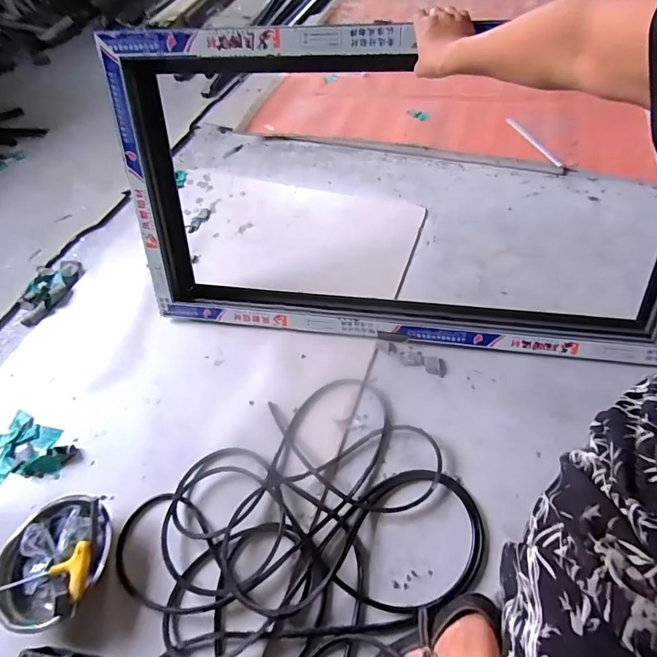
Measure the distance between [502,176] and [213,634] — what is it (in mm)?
1229

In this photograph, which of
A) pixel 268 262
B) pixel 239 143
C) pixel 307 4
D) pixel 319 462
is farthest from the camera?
pixel 307 4

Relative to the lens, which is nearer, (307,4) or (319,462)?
(319,462)

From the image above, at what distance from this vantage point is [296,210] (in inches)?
46.50

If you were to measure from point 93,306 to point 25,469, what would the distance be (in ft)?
1.31

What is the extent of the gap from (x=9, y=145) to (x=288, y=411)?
5.401ft

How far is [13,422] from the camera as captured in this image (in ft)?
3.06

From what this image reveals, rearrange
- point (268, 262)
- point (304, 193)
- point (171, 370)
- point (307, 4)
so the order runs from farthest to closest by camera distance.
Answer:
point (307, 4) > point (304, 193) > point (268, 262) > point (171, 370)

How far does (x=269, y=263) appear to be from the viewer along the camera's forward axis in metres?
1.08

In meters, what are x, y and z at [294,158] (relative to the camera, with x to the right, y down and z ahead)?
(-0.111, -0.579, 1.344)

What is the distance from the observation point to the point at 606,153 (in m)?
1.09

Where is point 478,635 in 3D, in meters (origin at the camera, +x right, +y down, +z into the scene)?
(0.194, 0.388, 0.546)

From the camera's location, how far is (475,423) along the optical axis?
0.78 m

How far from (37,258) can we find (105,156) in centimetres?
45.7

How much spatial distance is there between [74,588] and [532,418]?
0.80 meters

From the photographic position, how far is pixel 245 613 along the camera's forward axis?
67.2 cm

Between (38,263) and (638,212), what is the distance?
5.358 feet

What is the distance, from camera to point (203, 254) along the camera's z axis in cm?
112.0

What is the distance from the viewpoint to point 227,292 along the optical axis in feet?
3.28

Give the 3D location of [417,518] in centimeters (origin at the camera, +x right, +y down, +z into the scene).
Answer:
(15.3, 31.9, 71.6)

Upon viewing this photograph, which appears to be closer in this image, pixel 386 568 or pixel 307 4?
pixel 386 568

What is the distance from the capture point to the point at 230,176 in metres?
1.32

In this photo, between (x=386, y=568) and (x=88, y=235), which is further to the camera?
(x=88, y=235)
